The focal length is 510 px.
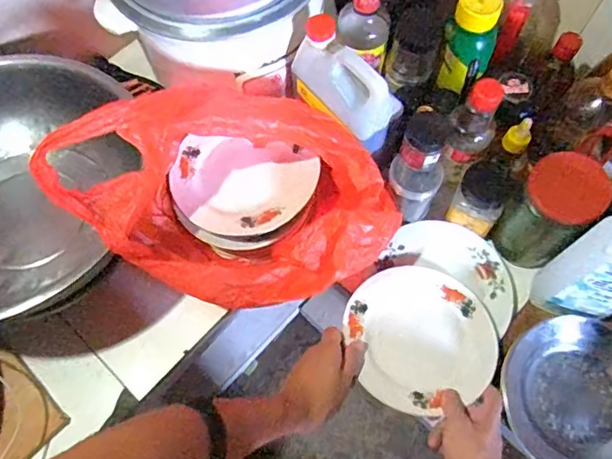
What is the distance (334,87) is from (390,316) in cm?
31.0

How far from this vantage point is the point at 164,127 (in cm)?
57.9

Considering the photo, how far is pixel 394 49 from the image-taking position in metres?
0.724

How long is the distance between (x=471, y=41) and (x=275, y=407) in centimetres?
51.3

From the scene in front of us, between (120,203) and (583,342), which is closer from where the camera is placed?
(120,203)

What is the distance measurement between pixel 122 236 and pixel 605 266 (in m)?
0.521

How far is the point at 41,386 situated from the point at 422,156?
0.593 meters

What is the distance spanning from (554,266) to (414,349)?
0.211m

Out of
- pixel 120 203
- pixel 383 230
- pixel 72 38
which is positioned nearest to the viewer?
pixel 120 203

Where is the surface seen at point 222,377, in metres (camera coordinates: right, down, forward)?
(-0.171, 0.303, 1.051)

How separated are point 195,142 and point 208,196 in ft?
0.290

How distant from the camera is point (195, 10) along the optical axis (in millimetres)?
650

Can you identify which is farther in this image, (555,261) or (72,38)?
(72,38)

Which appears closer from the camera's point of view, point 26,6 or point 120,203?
point 120,203

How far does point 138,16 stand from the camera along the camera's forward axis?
0.665m

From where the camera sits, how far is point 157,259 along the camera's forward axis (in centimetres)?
60.3

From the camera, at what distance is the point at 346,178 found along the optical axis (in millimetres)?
655

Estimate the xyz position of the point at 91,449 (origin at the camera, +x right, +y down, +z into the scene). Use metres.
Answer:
(-0.140, 0.144, 0.337)

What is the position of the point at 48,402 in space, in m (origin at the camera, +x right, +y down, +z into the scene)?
(-0.341, 0.229, 0.683)

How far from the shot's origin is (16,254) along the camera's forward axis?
2.311 ft

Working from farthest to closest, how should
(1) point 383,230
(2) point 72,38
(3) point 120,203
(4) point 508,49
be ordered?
(2) point 72,38, (4) point 508,49, (1) point 383,230, (3) point 120,203

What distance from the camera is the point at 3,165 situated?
0.753 meters

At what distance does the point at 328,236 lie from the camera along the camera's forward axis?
63.0 cm
